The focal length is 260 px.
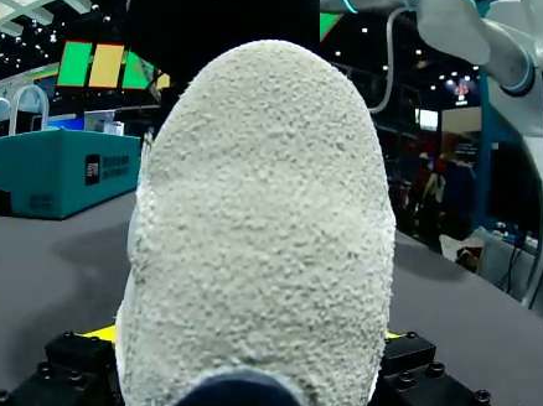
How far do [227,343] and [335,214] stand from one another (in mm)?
35

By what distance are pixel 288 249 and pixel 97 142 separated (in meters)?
0.492

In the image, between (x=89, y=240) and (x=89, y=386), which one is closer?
(x=89, y=386)

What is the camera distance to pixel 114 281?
180 millimetres

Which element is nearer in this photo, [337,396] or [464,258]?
[337,396]

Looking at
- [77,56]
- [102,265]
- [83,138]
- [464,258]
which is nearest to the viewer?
[102,265]

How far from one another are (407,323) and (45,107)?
6.459 meters

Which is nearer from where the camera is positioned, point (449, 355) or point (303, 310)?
point (303, 310)

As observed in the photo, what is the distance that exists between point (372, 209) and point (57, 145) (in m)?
0.413

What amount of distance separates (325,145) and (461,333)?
20.6cm

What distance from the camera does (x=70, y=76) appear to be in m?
3.987

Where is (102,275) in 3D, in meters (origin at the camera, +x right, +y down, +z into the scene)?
(-0.145, 0.060, 0.186)

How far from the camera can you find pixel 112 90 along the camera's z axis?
4571 mm

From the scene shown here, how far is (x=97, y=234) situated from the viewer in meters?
0.280

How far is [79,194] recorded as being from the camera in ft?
1.171

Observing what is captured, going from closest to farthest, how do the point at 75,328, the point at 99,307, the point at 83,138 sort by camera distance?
the point at 75,328 < the point at 99,307 < the point at 83,138

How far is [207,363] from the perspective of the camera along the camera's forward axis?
45mm

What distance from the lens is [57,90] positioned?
394.4 centimetres

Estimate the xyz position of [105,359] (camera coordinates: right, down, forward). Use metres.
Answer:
(-0.053, 0.050, 0.061)

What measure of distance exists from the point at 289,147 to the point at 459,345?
19.6cm

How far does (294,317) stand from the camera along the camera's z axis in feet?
0.159

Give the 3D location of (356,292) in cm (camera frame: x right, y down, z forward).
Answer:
(1.9, 1.9, 5.3)

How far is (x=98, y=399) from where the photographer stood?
4.8 cm
